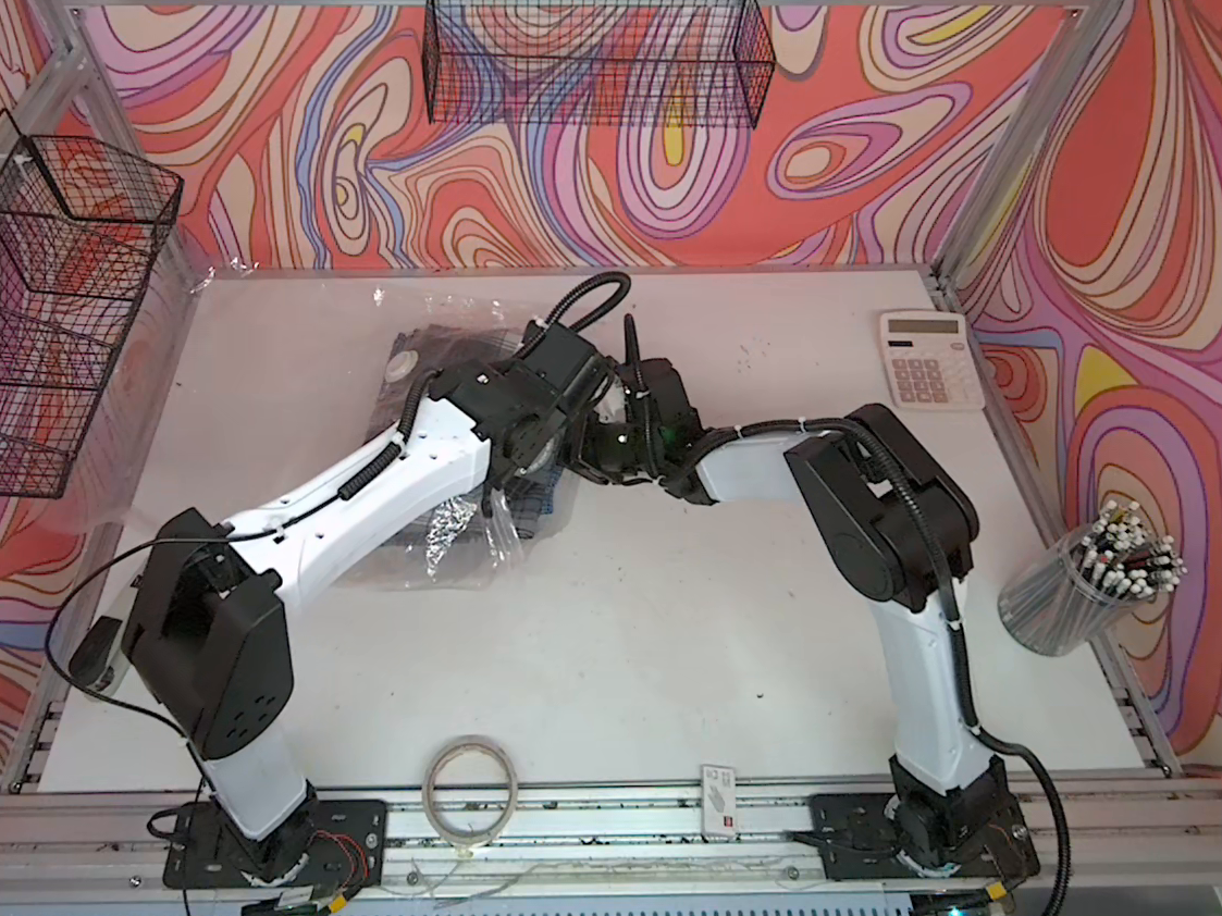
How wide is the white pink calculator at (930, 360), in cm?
12.5
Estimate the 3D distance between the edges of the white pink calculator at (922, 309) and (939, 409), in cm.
15.1
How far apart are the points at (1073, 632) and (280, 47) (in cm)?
111.2
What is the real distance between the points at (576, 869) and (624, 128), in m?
0.863
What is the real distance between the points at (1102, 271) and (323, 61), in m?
0.968
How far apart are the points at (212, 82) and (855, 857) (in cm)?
111.3
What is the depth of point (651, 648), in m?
0.868
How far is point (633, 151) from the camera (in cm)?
111.3
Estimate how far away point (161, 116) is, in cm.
104.7
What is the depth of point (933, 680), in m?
0.603
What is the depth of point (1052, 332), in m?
1.014
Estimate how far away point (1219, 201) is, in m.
0.770
